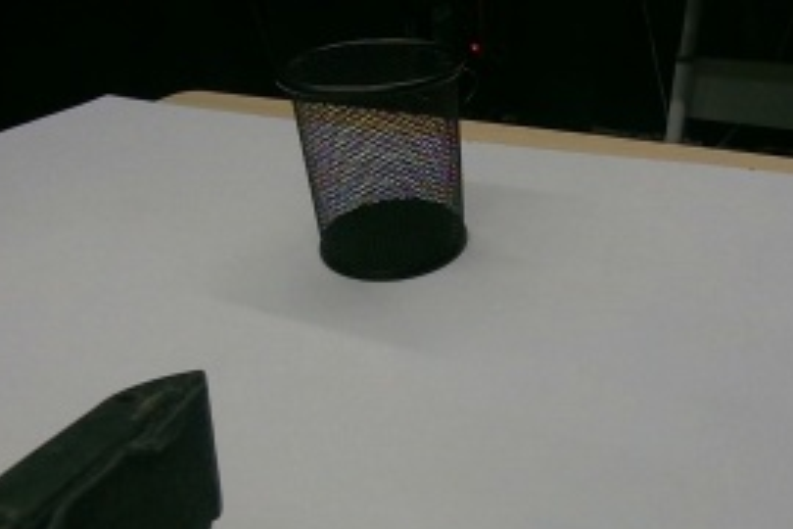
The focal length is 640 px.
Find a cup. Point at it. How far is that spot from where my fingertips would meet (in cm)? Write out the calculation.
Where the fingertips would meet: pixel (518, 388), depth ≈ 11.2 cm
Cup: pixel (412, 198), depth ≈ 31.0 cm
Ahead = object depth - fingertip depth = 31.0 - 11.2 = 19.8 cm
Right of the fingertips ≈ -3.6 cm
Down from the fingertips ≈ -8.1 cm
Straight-line distance = sqrt(ahead^2 + right^2 + down^2) = sqrt(19.8^2 + (-3.6)^2 + (-8.1)^2) = 21.7 cm
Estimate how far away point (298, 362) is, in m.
0.282
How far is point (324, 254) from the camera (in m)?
0.345
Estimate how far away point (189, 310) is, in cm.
32.0
